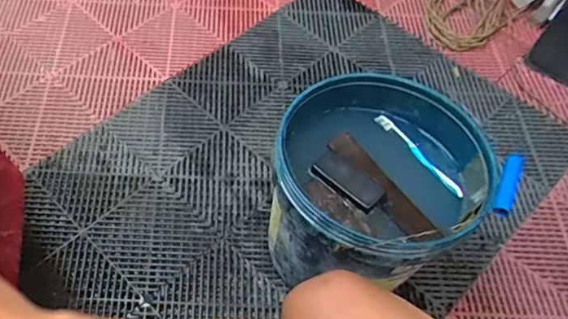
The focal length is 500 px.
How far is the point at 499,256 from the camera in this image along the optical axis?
3.550 ft

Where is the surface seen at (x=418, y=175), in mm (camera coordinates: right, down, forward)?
(216, 29, 864)

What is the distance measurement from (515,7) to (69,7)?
4.243 ft

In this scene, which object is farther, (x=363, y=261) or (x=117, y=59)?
(x=117, y=59)

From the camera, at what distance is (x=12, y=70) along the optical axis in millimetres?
1185

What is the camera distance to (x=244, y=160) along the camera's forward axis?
3.659ft

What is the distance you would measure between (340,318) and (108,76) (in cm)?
90.5

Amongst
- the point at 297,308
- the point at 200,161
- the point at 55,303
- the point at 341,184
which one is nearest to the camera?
the point at 297,308

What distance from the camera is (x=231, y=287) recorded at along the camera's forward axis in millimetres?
935

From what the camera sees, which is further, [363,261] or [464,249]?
[464,249]

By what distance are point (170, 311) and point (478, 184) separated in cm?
56.4

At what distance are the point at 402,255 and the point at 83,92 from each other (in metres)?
0.856

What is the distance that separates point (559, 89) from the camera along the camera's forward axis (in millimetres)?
1407

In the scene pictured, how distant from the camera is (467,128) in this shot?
82.5 centimetres

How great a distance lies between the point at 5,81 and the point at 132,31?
0.354 meters

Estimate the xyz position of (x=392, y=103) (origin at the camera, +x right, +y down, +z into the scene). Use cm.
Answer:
(17.8, -9.2, 89.1)

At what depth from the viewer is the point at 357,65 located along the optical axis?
137.4 centimetres

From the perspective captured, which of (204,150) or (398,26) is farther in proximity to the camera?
(398,26)

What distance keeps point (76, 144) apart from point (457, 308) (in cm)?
86.2

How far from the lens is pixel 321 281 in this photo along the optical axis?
61.1 cm

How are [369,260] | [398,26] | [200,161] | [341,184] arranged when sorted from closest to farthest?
1. [369,260]
2. [341,184]
3. [200,161]
4. [398,26]

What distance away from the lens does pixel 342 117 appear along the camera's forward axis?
883 mm

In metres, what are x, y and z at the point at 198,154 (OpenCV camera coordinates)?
(-0.195, -0.011, 1.107)
